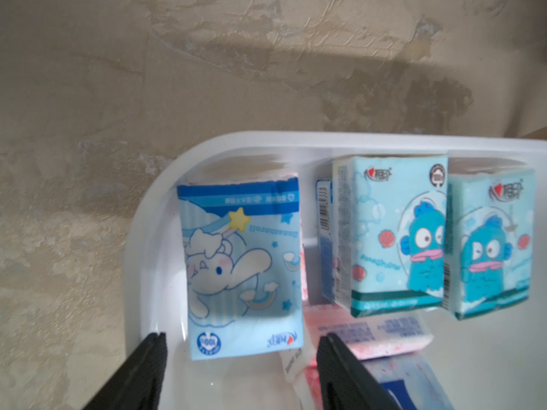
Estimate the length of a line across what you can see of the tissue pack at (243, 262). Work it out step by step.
Real span: about 6.8 cm
Edges: (237, 183), (250, 354)
Apparent span = sqrt((250 - 237)^2 + (354 - 183)^2) = 171 px
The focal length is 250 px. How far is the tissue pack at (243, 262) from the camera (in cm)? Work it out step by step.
Depth = focal length * real span / apparent span = 250 * 6.8 / 171 = 9.9 cm
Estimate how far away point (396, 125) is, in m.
0.17
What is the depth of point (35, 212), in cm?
13.3
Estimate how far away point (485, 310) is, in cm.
12.7
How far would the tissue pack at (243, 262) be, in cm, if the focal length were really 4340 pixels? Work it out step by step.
Depth = focal length * real span / apparent span = 4340 * 6.8 / 171 = 172.6 cm
